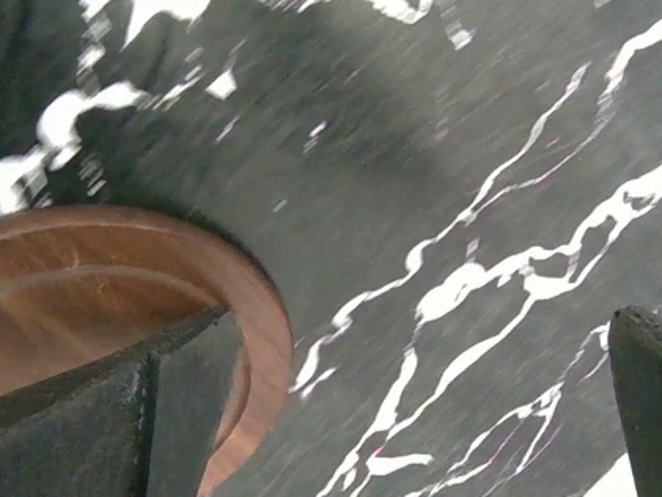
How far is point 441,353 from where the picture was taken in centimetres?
19.8

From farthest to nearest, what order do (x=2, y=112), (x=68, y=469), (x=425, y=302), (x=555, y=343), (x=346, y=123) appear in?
(x=555, y=343), (x=425, y=302), (x=346, y=123), (x=2, y=112), (x=68, y=469)

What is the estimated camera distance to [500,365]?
0.692 feet

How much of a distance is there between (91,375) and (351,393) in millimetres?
98

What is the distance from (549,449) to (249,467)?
11.6 cm

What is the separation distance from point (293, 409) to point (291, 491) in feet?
0.11

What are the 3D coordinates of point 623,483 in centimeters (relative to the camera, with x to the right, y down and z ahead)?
(12.8, 10.4, 28.3)

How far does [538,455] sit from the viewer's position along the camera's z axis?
246 mm

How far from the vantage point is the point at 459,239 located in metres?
0.18

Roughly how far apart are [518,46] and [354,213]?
5.5cm

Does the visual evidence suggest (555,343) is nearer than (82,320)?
No

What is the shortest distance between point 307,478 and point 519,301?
82 millimetres

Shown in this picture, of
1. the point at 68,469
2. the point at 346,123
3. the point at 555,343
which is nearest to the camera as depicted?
the point at 68,469

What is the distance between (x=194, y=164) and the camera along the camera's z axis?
0.14m

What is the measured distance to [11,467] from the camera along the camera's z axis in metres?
0.08

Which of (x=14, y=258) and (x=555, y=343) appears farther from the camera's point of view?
(x=555, y=343)

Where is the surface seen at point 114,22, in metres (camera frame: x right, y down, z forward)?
(-0.037, -0.039, 0.125)

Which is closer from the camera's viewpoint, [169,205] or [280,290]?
[169,205]

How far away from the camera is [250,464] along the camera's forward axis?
0.19 meters

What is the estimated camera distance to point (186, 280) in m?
0.15

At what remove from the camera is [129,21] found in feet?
0.41

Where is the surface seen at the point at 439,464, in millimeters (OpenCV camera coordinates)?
(37, 73, 227)

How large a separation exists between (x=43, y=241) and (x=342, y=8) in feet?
0.24
